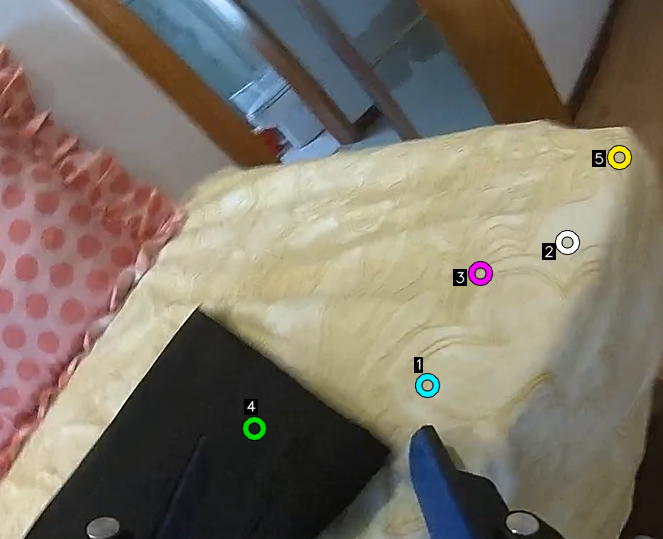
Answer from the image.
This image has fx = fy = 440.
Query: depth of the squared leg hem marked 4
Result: around 155 millimetres
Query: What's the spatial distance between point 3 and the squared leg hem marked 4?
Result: around 99 millimetres
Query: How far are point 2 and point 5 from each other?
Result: around 49 millimetres
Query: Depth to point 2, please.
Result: around 136 millimetres
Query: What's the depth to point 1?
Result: around 133 millimetres
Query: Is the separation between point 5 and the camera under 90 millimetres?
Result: no
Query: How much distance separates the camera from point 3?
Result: around 150 millimetres
